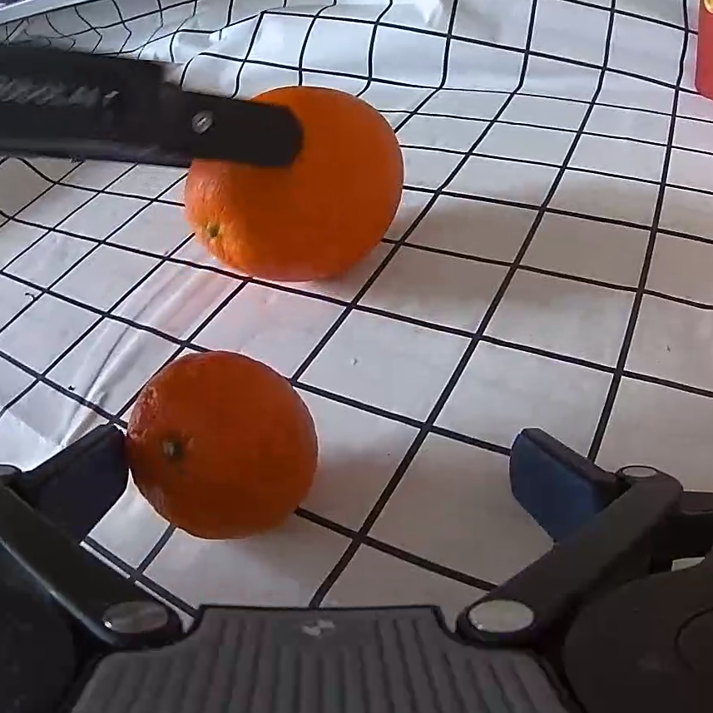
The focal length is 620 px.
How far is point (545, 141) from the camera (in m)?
0.290
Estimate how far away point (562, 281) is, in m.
0.209
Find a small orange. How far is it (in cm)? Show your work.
Pixel: (221, 434)
Edge pixels: (126, 445), (316, 445)
Apparent span = 316 - 126 = 190 px
Actual span ≈ 4.0 cm
Depth = focal length × actual span / apparent span = 620 × 4.0 / 190 = 13.1 cm
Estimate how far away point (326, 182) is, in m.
0.188
